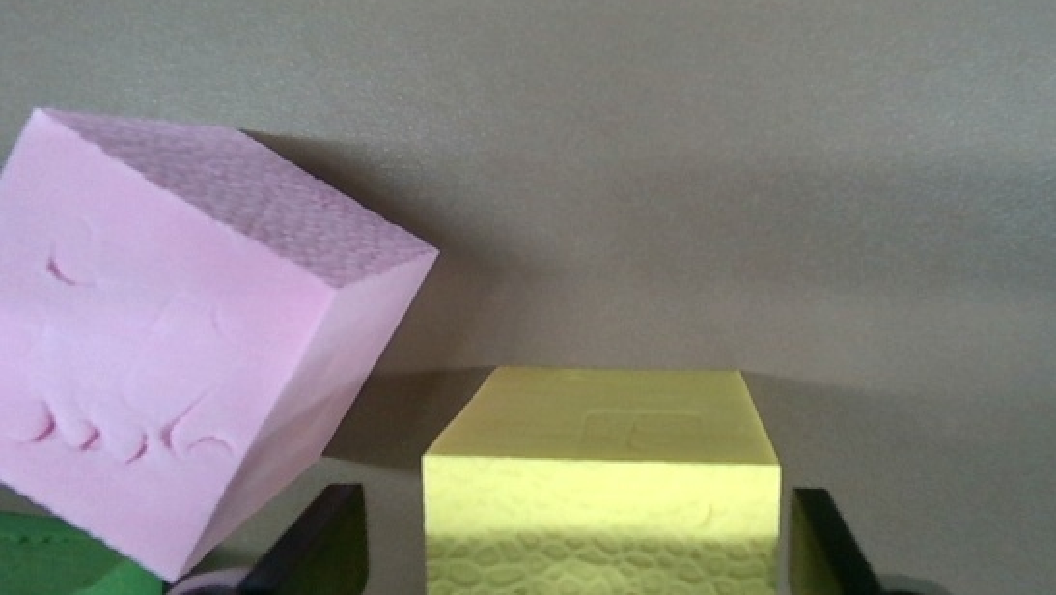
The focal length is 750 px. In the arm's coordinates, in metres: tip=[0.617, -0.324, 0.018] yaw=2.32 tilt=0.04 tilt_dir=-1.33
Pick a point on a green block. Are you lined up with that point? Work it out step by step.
Green block: at (53, 568)
Going straight down, the gripper lands at: (576, 532)
Gap right in the image: about -0.125 m
Gap up in the image: about -0.013 m
Image right, in the arm's axes = (cos(yaw), sin(yaw)) = (cos(2.32), sin(2.32)) = (-0.681, 0.732)
Image up, in the arm's axes = (-sin(yaw), cos(yaw)) = (-0.732, -0.681)
Move = gap right * image right + gap up * image up = -0.125 * (-0.681, 0.732) + (-0.013) * (-0.732, -0.681) = (0.095, -0.083) m
Target = tip + move = (0.617, -0.324) + (0.095, -0.083) = (0.712, -0.407) m
Length of the move = sqrt(0.095^2 + (-0.083)^2) = 0.126 m
Lined up (within 0.02 m)? 0.126 >= 0.02, so no
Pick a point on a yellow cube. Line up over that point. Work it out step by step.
Yellow cube: at (603, 503)
Going straight down, the gripper lands at: (576, 532)
Gap right in the image: about 0.008 m
Gap up in the image: about 0.022 m
Image right, in the arm's axes = (cos(yaw), sin(yaw)) = (cos(2.32), sin(2.32)) = (-0.681, 0.732)
Image up, in the arm's axes = (-sin(yaw), cos(yaw)) = (-0.732, -0.681)
Move = gap right * image right + gap up * image up = 0.008 * (-0.681, 0.732) + 0.022 * (-0.732, -0.681) = (-0.022, -0.009) m
Target = tip + move = (0.617, -0.324) + (-0.022, -0.009) = (0.595, -0.333) m
Length of the move = sqrt((-0.022)^2 + (-0.009)^2) = 0.024 m
Lined up to begin with (within 0.02 m)? 0.024 >= 0.02, so no
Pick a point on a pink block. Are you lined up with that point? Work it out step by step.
Pink block: at (203, 304)
Going straight down, the gripper lands at: (576, 532)
Gap right in the image: about -0.059 m
Gap up in the image: about 0.057 m
Image right, in the arm's axes = (cos(yaw), sin(yaw)) = (cos(2.32), sin(2.32)) = (-0.681, 0.732)
Image up, in the arm's axes = (-sin(yaw), cos(yaw)) = (-0.732, -0.681)
Move = gap right * image right + gap up * image up = -0.059 * (-0.681, 0.732) + 0.057 * (-0.732, -0.681) = (-0.002, -0.082) m
Target = tip + move = (0.617, -0.324) + (-0.002, -0.082) = (0.615, -0.406) m
Length of the move = sqrt((-0.002)^2 + (-0.082)^2) = 0.082 m
Lined up (within 0.02 m)? 0.082 >= 0.02, so no
